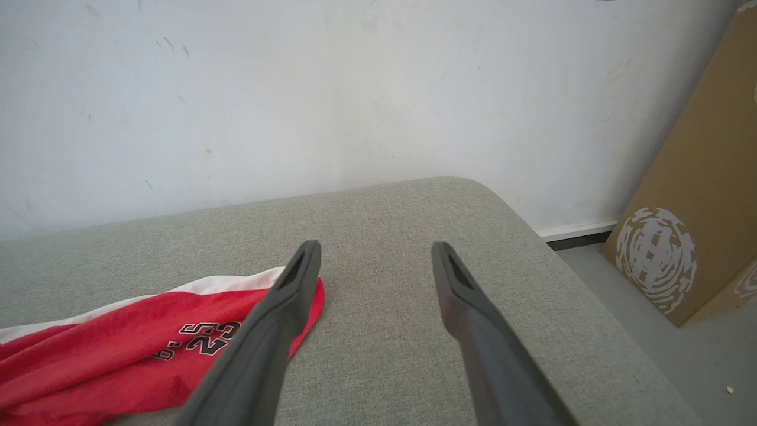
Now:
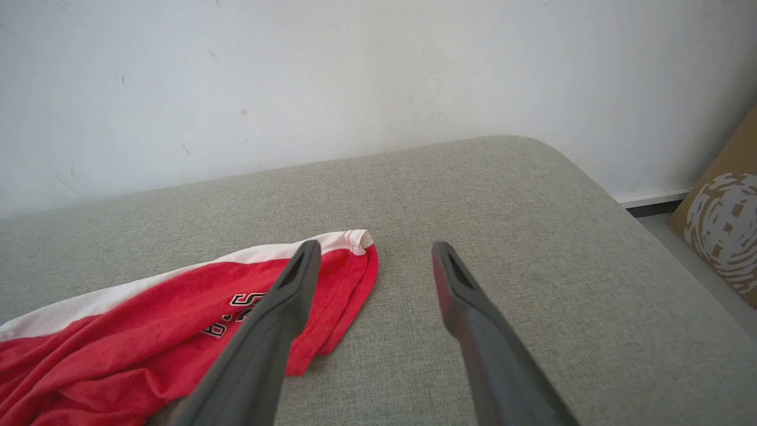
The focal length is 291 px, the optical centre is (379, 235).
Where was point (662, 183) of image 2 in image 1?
[592, 216]
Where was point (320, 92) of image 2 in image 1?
[282, 135]
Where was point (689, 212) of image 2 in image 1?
[618, 242]
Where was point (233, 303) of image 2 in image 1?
[182, 331]
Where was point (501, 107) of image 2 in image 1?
[446, 152]
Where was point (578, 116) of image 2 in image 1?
[512, 160]
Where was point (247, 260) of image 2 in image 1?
[201, 291]
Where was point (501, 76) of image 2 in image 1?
[444, 126]
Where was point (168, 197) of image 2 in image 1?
[127, 231]
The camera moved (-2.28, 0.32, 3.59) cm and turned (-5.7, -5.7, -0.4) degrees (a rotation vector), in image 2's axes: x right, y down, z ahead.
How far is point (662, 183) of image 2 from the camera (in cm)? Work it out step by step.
In image 1: (592, 216)
Lens distortion: too large to triangulate
Depth ≈ 63.9 cm
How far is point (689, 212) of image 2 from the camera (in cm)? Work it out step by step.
In image 1: (618, 242)
Lens distortion: too large to triangulate
Depth ≈ 64.5 cm
